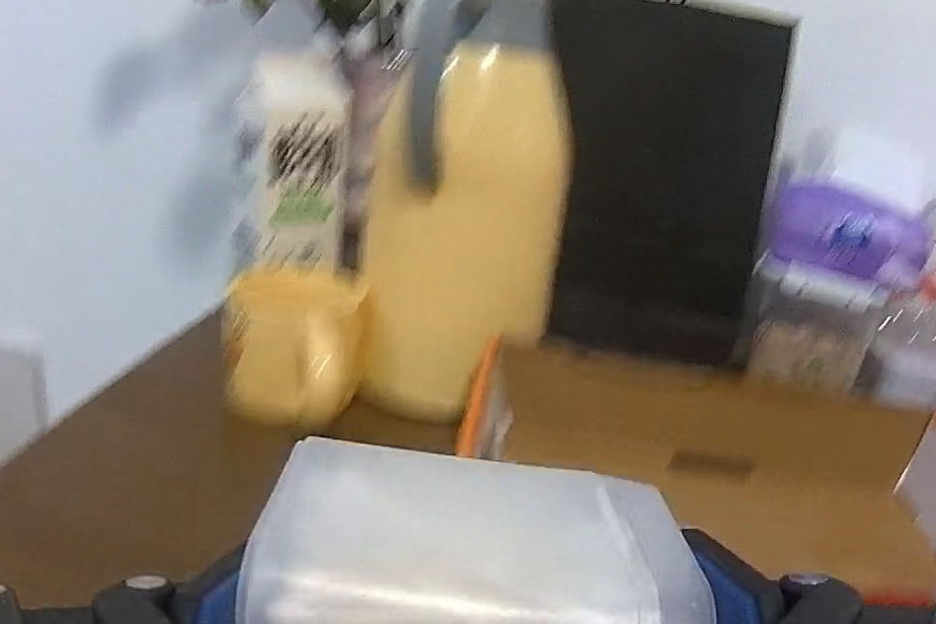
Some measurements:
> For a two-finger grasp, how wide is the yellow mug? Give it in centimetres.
9.3 cm
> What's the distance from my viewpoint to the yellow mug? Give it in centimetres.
44.9 cm
